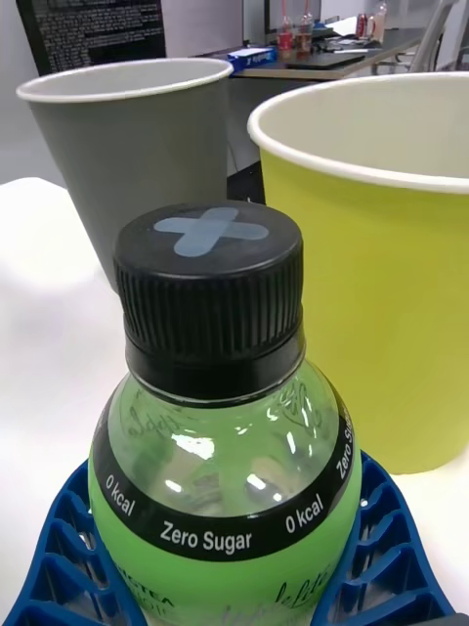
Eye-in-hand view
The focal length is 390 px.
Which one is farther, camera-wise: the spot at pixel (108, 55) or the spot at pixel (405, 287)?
the spot at pixel (108, 55)
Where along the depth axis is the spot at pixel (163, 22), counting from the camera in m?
roughly 1.56 m
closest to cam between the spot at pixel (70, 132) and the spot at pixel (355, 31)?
the spot at pixel (70, 132)
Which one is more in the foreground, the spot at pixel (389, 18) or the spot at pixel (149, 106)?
the spot at pixel (149, 106)
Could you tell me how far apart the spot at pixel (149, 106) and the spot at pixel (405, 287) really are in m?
roughly 0.26 m
